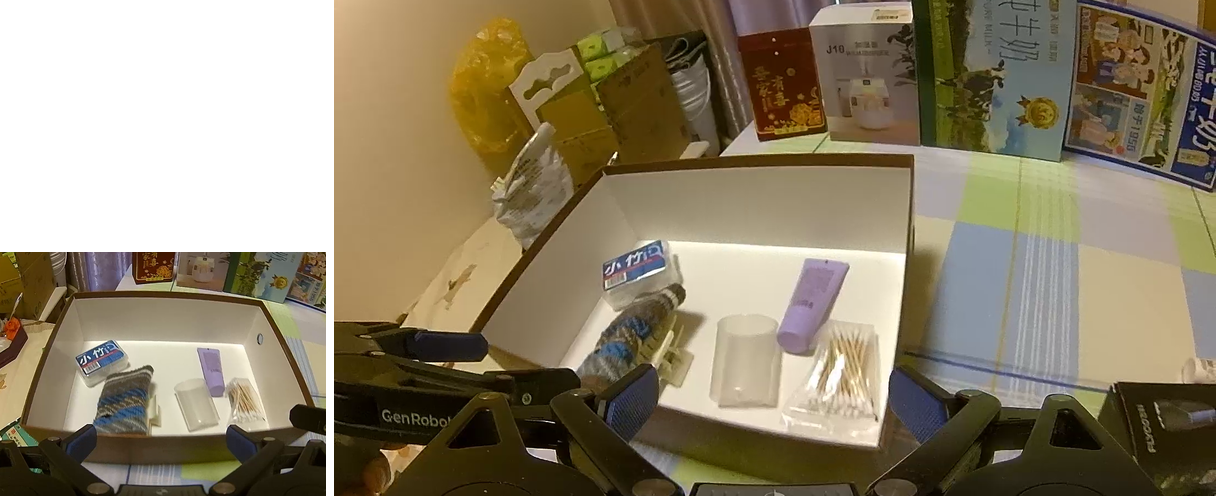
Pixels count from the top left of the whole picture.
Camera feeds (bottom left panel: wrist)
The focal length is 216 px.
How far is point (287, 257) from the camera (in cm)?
43.6
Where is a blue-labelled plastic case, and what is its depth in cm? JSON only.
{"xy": [101, 361], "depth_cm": 34.5}
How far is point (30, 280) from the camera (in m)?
0.823
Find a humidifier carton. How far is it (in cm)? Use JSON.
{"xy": [204, 254], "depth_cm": 47.3}
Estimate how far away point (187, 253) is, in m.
0.478
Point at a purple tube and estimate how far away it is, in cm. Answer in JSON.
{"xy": [212, 370], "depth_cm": 35.6}
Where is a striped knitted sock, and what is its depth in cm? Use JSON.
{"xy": [124, 402], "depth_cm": 27.9}
